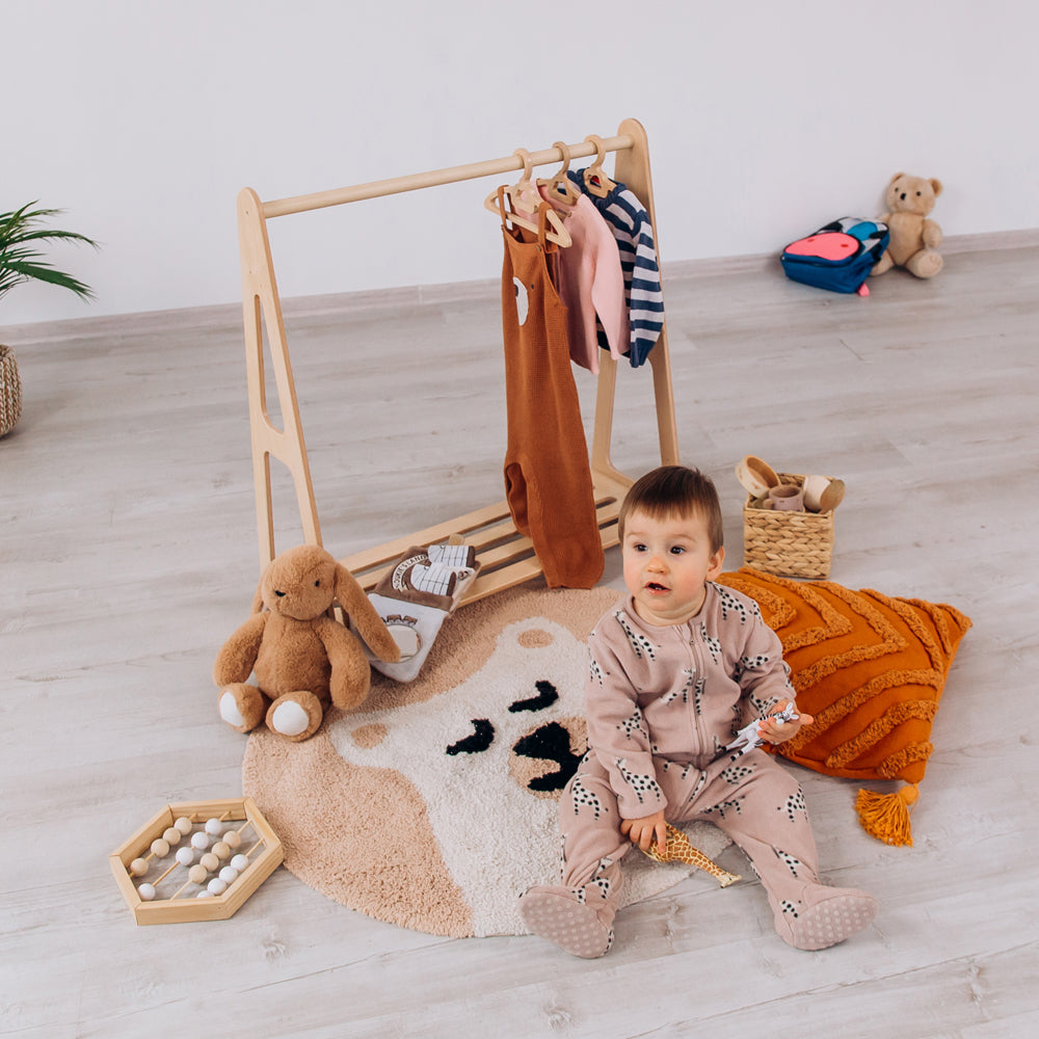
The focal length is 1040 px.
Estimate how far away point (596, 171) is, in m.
1.799
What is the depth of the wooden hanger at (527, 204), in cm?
172.8
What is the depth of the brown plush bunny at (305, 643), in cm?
165.2
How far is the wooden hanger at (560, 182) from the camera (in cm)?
175.3
